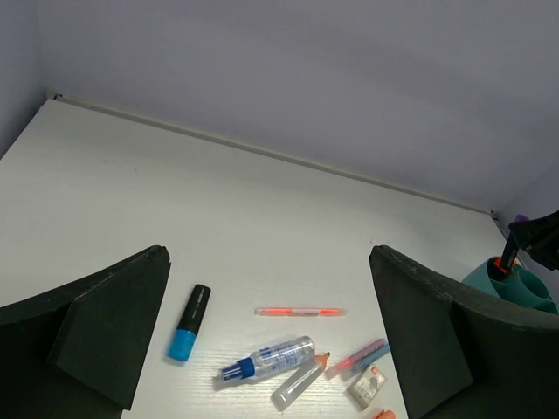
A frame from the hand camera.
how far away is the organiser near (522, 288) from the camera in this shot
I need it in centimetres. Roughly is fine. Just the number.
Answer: 58
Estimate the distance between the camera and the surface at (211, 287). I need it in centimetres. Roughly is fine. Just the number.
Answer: 49
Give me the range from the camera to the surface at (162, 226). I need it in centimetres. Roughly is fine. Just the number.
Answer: 53
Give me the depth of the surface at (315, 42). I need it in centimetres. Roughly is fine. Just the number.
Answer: 62
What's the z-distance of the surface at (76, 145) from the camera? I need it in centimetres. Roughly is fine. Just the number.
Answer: 57
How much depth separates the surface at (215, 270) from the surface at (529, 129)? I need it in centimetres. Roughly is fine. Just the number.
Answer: 28
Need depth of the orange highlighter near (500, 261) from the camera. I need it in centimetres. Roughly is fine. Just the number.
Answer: 62
